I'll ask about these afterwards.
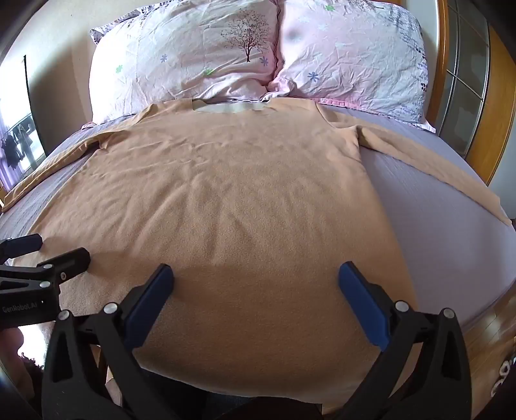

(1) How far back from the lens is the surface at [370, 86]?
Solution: 13.7 inches
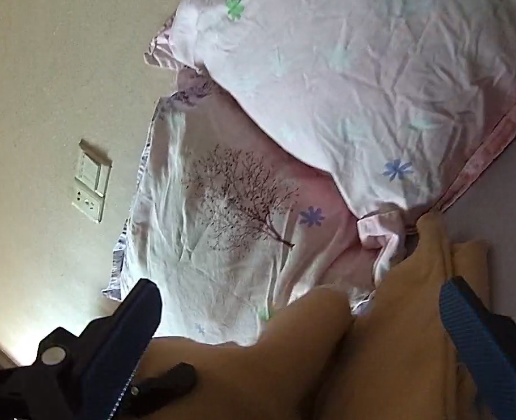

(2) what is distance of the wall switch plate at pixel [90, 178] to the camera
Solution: 25.8 inches
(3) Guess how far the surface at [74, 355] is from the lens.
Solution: 2.9 inches
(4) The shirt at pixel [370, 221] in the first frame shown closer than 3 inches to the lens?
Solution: no
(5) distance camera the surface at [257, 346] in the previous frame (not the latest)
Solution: 3.4 inches
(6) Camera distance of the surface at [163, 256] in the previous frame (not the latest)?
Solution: 4.9 inches
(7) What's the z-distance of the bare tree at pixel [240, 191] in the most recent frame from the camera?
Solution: 15.2 inches
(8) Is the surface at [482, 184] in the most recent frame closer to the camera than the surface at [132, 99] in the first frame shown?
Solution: yes
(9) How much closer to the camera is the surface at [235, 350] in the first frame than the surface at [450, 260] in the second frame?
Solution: 5.3 inches
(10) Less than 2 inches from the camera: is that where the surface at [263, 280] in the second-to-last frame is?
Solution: no
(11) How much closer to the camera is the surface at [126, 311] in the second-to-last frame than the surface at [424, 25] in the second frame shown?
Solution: 5.2 inches
